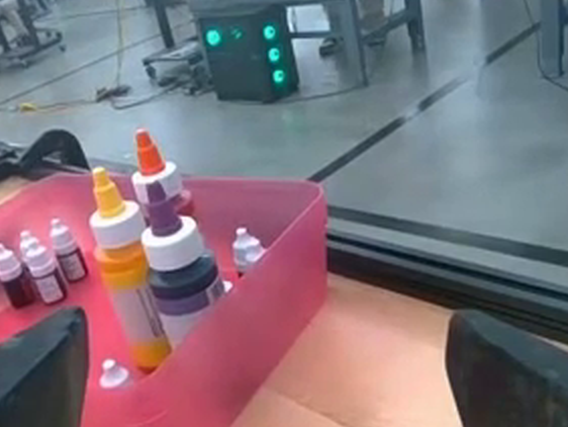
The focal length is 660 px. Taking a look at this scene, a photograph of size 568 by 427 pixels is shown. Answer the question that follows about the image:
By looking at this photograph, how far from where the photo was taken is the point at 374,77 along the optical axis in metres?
3.093

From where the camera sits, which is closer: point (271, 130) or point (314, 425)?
point (314, 425)

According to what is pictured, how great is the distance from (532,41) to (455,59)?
40.7 centimetres

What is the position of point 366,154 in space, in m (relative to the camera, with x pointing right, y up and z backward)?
(0.296, 0.213, -2.468)

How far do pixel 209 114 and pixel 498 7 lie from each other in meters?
1.689

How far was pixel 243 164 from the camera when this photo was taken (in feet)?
8.121

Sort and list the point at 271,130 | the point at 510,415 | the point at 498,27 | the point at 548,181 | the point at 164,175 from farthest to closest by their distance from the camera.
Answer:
1. the point at 498,27
2. the point at 271,130
3. the point at 548,181
4. the point at 164,175
5. the point at 510,415

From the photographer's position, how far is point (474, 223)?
1.911 meters

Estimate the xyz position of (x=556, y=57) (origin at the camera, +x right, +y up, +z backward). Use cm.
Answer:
(106.9, 61.2, -273.7)

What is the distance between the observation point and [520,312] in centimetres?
34.6

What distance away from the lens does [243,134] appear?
277.6 centimetres

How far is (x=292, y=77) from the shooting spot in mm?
3088

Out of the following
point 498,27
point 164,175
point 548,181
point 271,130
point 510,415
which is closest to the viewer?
point 510,415

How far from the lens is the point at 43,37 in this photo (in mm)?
3939

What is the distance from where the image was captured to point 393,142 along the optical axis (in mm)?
2535

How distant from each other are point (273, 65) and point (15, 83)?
5.329 ft

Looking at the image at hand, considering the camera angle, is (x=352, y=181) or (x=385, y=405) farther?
(x=352, y=181)

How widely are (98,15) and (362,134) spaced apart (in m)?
2.268

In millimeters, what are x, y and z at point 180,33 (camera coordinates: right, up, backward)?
(-596, 1024, -3739)

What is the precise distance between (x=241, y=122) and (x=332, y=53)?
0.817 meters

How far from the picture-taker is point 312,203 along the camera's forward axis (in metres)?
0.366

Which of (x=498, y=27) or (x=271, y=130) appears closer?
(x=271, y=130)

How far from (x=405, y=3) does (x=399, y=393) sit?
3.136 meters
